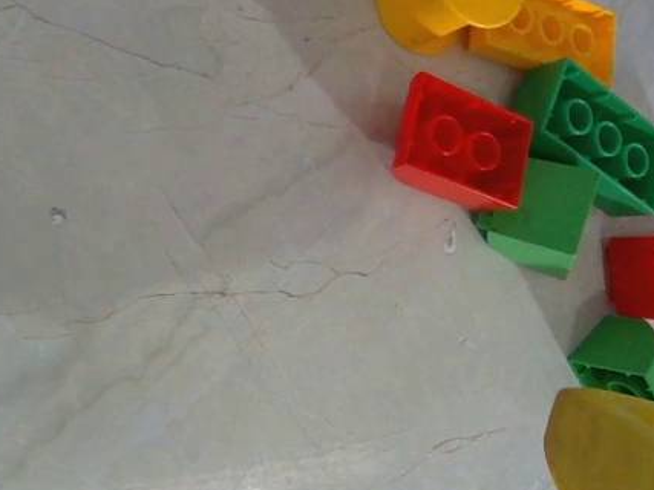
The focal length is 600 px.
[request] Which way should the wrist camera pan, right or left, to push the green brick near (598,133) out of the image soonest?
[reply] left
[request] If a laser pointer's dot moved from the red brick near (463,141) to the green brick near (598,133) on a screen displaying this picture, would it travel right or left?
[reply] right
[request] If this photo were mirrored side-to-side, on which side of centre would the red brick near (463,141) be: right or left?
[reply] left
